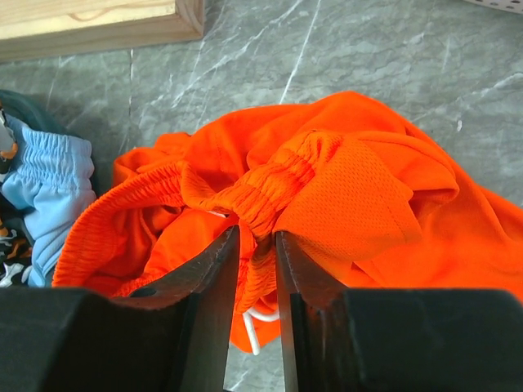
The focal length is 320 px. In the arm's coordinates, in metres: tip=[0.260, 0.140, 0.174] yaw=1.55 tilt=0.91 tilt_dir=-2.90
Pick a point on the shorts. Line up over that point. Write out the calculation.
Shorts: pixel (352, 196)
Spot straight below the gripper: (263, 231)
Offset right in the picture ≈ 0.042 m
Offset up in the picture ≈ 0.017 m
Picture right, in the arm's axes = (cos(yaw), sin(yaw)) = (cos(1.55), sin(1.55)) = (0.021, 1.000)
Picture up, in the arm's axes = (-sin(yaw), cos(yaw)) = (-1.000, 0.021)
Move = offset right × picture right + offset up × picture up = 0.042 × (0.021, 1.000) + 0.017 × (-1.000, 0.021) = (-0.016, 0.042) m
Goal = tip + move = (0.260, 0.140) + (-0.016, 0.042) = (0.244, 0.182) m
Distance to move = √((-0.016)² + 0.042²) = 0.045 m
Lined up to begin with (within 0.02 m)? 0.045 ≥ 0.02, so no
